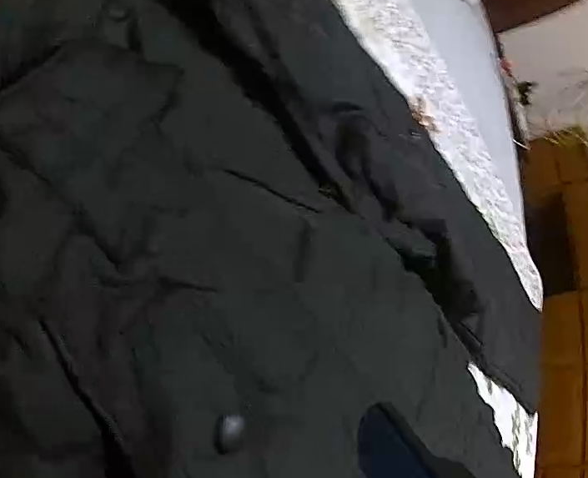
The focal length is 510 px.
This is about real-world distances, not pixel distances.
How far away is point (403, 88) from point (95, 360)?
506mm

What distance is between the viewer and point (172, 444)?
0.140m

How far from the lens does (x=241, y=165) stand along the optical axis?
0.661ft

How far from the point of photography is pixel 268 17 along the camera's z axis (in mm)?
254

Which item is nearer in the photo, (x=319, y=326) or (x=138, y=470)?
(x=138, y=470)

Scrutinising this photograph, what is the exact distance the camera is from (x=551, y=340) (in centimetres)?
192.7

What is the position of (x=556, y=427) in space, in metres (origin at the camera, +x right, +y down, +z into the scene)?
(1.062, 0.672, 1.704)

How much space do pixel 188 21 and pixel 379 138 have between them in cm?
16.5

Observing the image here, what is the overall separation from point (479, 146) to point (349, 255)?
65.7cm

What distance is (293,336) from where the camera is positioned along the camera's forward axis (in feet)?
0.668

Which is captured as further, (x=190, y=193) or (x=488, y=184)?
(x=488, y=184)

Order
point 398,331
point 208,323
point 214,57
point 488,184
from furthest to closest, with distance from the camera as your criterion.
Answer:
point 488,184 → point 398,331 → point 214,57 → point 208,323

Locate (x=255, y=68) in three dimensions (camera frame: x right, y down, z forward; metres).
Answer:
(-0.015, -0.078, 0.227)

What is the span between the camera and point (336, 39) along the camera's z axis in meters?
0.335

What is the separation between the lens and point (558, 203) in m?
2.267

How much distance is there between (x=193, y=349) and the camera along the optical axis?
0.154 meters

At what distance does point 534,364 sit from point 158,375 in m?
0.853

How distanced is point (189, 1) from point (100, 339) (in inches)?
5.91

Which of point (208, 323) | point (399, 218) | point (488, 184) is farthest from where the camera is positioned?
point (488, 184)

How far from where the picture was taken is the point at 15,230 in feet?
0.346

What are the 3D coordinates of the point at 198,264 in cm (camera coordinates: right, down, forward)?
(-3.1, 0.8, 16.3)

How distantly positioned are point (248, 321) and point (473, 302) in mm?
299

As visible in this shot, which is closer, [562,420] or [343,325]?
[343,325]
